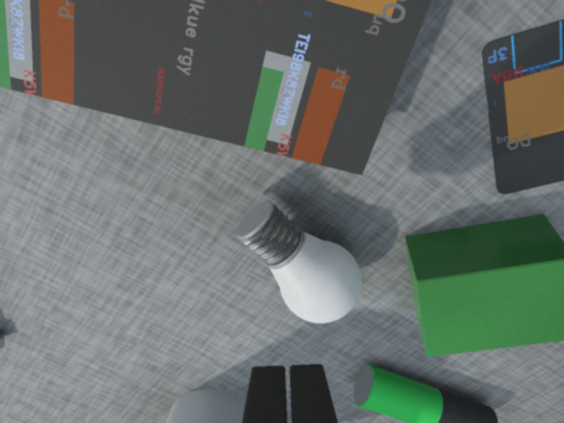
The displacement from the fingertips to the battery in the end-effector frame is 58 millimeters to the right, 73 millimeters down and 52 millimeters forward.
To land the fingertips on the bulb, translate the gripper 6 millimeters to the right, 8 millimeters up and 42 millimeters forward.
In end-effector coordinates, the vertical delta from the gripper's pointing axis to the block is 3 millimeters up.
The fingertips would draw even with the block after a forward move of 36 millimeters.
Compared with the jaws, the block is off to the right.
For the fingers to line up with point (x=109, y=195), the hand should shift 63 millimeters to the left.
